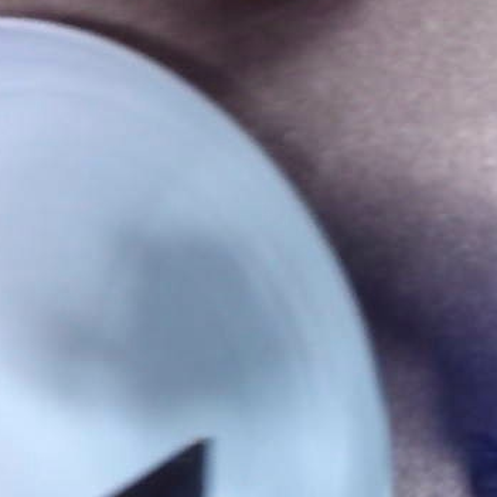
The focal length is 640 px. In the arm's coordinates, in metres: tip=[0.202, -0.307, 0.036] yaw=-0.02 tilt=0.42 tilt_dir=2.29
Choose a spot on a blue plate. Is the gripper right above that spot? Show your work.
Blue plate: pixel (89, 341)
Spot straight below the gripper: (364, 437)
Gap right in the image ≈ -0.073 m
Gap up in the image ≈ 0.022 m
Image right, in the arm's axes = (cos(yaw), sin(yaw)) = (cos(-0.02), sin(-0.02)) = (1.000, -0.020)
Image up, in the arm's axes = (-sin(yaw), cos(yaw)) = (0.020, 1.000)
Move = gap right · image right + gap up · image up = -0.073 · (1.000, -0.020) + 0.022 · (0.020, 1.000) = (-0.073, 0.023) m
New position = tip + move = (0.202, -0.307) + (-0.073, 0.023) = (0.129, -0.284) m
Distance to move = √((-0.073)² + 0.023²) = 0.077 m
Lined up (within 0.02 m)? 0.077 ≥ 0.02, so no
